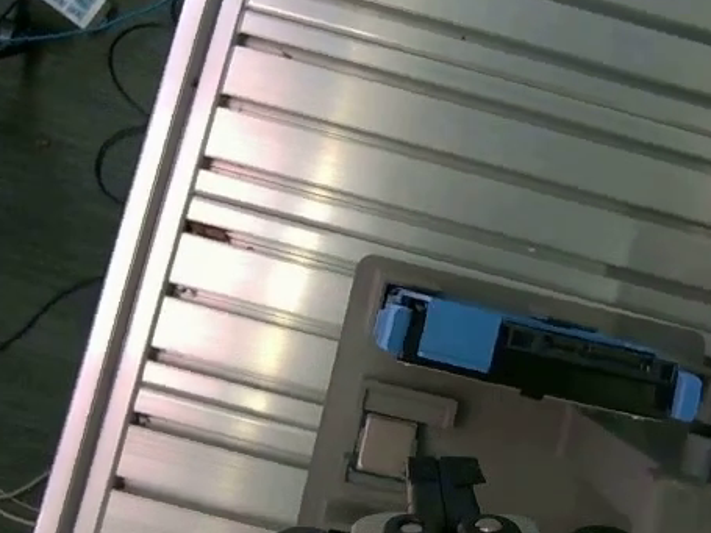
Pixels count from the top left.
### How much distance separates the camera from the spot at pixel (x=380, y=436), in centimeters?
~36.2 centimeters.

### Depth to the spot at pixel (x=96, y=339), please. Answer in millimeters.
~385 millimeters.

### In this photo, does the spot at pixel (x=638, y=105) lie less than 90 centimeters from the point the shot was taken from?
Yes.

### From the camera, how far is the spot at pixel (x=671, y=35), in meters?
~0.374 meters.

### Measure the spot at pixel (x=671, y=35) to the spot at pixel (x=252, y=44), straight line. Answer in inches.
~10.5 inches.

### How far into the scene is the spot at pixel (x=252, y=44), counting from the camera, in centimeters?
~39.1 centimeters.

